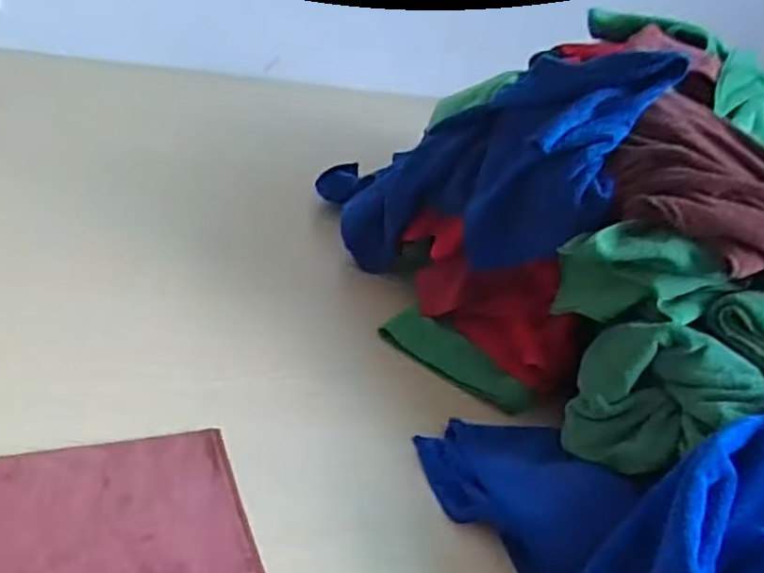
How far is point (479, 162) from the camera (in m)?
0.661
